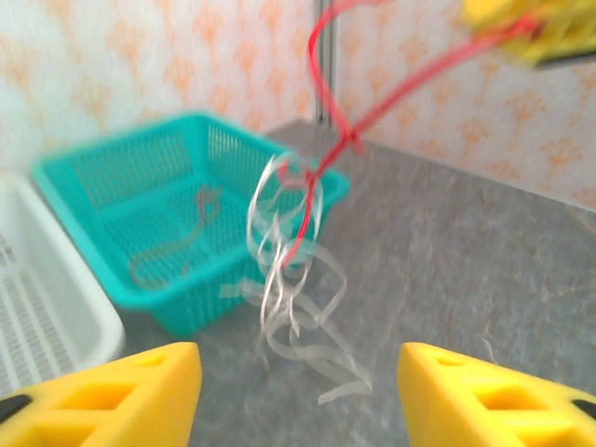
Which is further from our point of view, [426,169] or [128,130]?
[426,169]

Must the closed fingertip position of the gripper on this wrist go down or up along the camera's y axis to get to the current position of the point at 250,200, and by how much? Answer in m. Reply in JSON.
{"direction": "up", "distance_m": 0.069}

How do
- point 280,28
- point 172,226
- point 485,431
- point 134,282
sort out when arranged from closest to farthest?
point 485,431 < point 134,282 < point 172,226 < point 280,28

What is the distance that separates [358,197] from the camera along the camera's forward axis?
56.7cm

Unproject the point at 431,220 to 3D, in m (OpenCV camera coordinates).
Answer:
(0.194, -0.006, 0.513)

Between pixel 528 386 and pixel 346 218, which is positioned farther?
pixel 346 218

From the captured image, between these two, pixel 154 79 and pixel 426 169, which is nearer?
pixel 154 79

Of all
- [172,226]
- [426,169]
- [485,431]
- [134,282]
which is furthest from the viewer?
[426,169]

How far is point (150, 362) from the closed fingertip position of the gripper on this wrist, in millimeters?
36

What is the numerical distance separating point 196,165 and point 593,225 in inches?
23.23

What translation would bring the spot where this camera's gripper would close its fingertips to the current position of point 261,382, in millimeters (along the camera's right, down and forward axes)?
(-31, 109, 238)

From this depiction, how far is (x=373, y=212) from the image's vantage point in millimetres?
533

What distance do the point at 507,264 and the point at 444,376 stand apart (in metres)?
0.431

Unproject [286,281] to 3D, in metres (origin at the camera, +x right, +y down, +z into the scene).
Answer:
(-0.008, 0.067, 0.429)

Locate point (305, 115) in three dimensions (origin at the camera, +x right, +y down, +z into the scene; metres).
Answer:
(0.029, -0.254, 0.856)

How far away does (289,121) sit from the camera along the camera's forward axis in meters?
0.823

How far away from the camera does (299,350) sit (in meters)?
0.356

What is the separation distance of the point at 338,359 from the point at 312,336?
36 millimetres

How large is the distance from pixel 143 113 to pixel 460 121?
0.555 m

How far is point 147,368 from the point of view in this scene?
0.075 metres

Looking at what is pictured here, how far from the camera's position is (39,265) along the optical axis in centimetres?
43.2

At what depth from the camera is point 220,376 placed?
33.7cm

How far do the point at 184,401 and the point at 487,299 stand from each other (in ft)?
1.292

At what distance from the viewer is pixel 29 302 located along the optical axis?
41.1cm

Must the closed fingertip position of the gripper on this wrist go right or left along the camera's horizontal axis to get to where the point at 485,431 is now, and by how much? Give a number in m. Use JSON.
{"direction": "right", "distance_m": 0.028}

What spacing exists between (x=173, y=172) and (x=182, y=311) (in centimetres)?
33.3

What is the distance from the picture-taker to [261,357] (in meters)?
0.352
